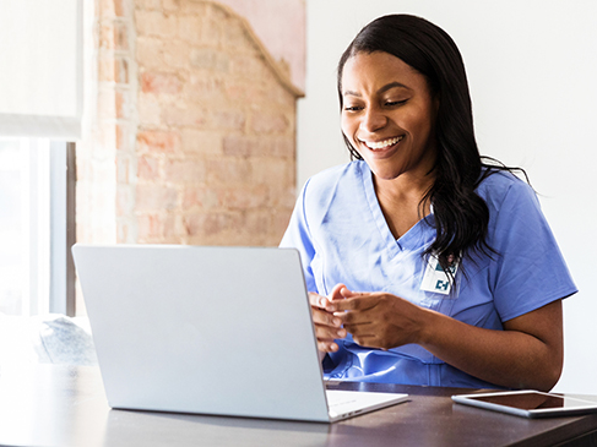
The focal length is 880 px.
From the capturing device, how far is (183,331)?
1.06m

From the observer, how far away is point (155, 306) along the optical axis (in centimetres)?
106

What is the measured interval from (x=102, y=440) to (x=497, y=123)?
2075 mm

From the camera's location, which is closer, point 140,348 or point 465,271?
point 140,348

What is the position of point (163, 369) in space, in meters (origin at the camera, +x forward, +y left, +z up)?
(1.09, 0.17, -0.18)

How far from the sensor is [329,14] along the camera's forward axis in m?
3.15

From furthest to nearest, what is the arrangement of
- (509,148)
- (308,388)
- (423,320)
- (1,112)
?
(509,148) > (1,112) > (423,320) > (308,388)

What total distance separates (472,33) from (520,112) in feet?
1.05

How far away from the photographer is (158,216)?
2668mm

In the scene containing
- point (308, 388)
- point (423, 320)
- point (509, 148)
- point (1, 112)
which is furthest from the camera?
point (509, 148)

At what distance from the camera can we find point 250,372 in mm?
1042

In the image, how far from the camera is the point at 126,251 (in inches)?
41.8

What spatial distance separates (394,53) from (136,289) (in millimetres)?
725

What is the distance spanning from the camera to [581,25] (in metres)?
2.61

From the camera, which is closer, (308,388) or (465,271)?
(308,388)

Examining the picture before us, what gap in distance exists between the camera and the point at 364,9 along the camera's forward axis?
122 inches

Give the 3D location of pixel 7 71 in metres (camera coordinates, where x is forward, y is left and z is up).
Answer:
(2.23, 0.74, 0.38)

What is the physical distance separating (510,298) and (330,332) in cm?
37

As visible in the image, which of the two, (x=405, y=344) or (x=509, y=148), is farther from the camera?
(x=509, y=148)

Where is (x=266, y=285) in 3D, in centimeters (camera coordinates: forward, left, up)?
(99, 4, -7)

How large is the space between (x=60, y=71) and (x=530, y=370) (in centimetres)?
154

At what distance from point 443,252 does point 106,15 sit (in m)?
1.45

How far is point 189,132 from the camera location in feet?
9.07
